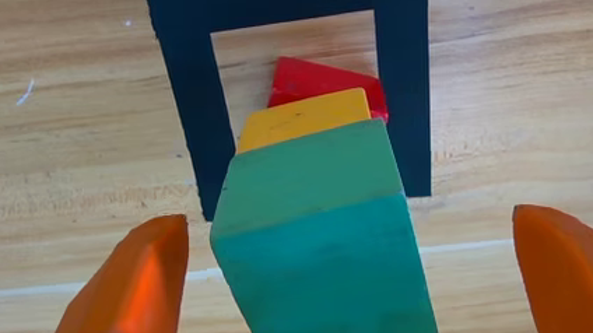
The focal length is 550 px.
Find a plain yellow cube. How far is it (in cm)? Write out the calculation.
Pixel: (323, 112)
Edges: (242, 133), (366, 101)
Size in the image = √((366 - 242)² + (133 - 101)²) = 128 px
Real size ≈ 3.8 cm
Depth = focal length · real size / size in the image = 550 · 3.8 / 128 = 16.3 cm
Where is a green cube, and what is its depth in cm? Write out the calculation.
Pixel: (313, 245)
Edges: (224, 275), (411, 228)
Size in the image = √((411 - 224)² + (275 - 228)²) = 193 px
Real size ≈ 3.9 cm
Depth = focal length · real size / size in the image = 550 · 3.9 / 193 = 11.1 cm
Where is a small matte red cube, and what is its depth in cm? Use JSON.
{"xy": [298, 80], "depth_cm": 20.3}
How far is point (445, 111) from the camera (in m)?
0.224
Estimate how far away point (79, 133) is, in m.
0.229
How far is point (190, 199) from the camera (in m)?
0.245
